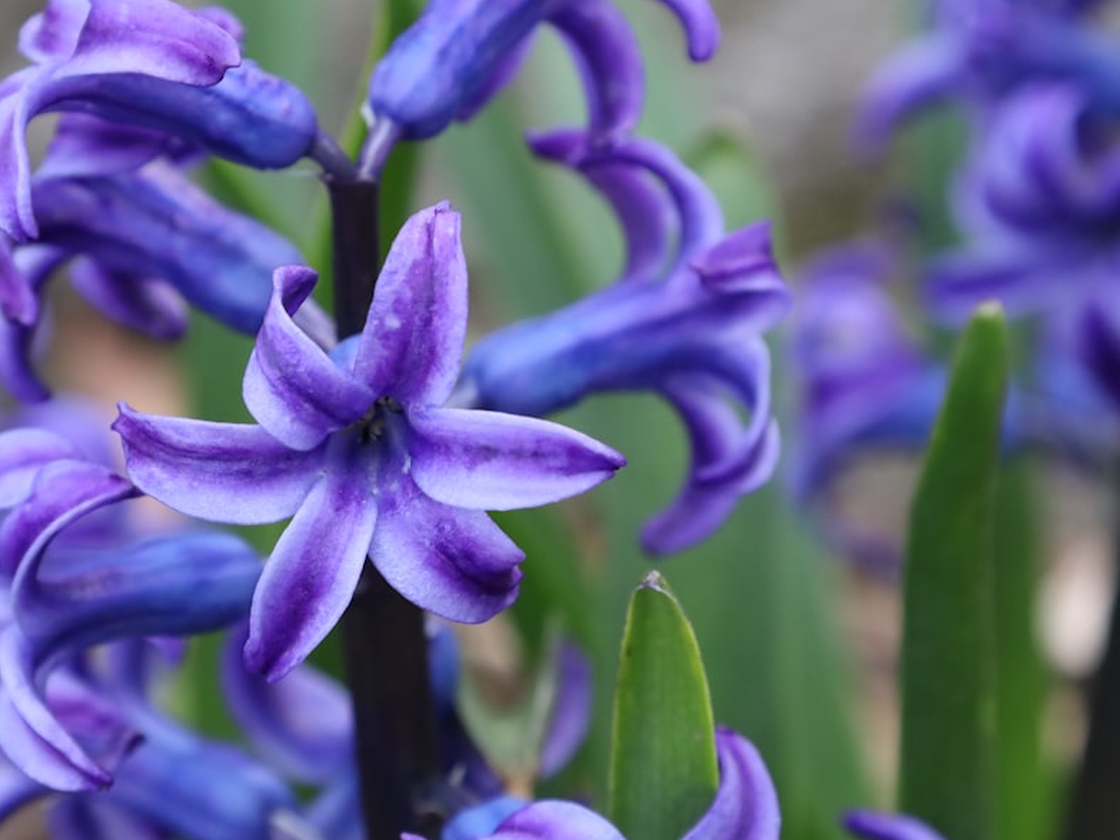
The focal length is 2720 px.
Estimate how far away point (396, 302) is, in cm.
17.7
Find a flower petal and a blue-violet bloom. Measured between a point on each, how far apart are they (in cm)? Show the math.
Flower petal: pixel (504, 460), depth ≈ 17.9 cm
Blue-violet bloom: pixel (657, 331), depth ≈ 21.3 cm
Difference in the image plane ≈ 1.6 cm
Depth difference = 21.3 - 17.9 = 3.4 cm
Distance = sqrt(difference in the image plane^2 + depth difference^2) = sqrt(1.6^2 + 3.4^2) = 3.8 cm
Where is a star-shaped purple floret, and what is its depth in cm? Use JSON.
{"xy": [366, 457], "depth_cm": 18.7}
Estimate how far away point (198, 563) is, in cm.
20.8
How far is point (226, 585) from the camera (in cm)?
20.8
